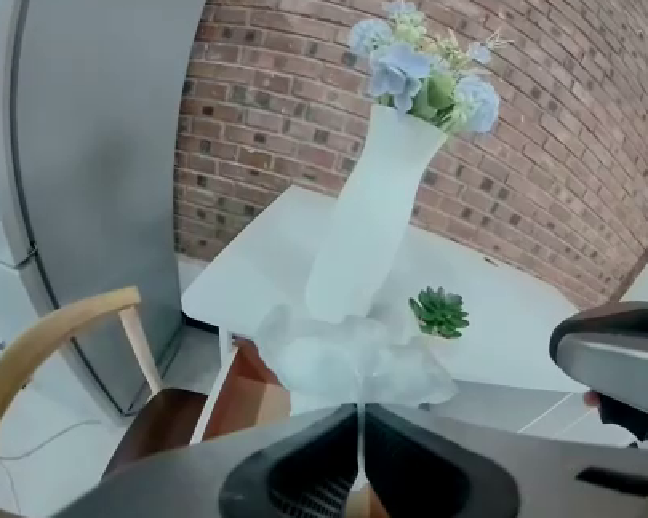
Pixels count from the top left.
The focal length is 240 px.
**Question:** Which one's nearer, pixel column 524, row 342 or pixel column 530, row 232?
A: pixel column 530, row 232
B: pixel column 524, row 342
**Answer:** B

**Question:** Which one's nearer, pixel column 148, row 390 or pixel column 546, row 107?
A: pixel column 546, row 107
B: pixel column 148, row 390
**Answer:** A

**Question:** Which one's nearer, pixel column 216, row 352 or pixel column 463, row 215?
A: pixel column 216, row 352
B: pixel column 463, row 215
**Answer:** B

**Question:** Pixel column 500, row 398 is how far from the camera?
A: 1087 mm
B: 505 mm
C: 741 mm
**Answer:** B

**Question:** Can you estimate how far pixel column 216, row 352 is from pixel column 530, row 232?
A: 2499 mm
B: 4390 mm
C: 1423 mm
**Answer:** C

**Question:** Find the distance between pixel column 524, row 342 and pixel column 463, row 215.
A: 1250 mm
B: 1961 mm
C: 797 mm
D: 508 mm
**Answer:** D

